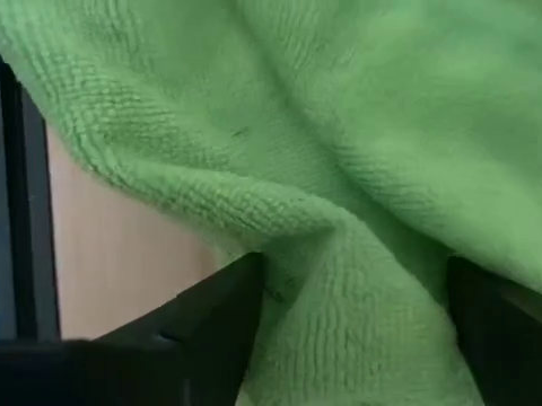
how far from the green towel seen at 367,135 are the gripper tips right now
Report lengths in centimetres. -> 3.9 centimetres
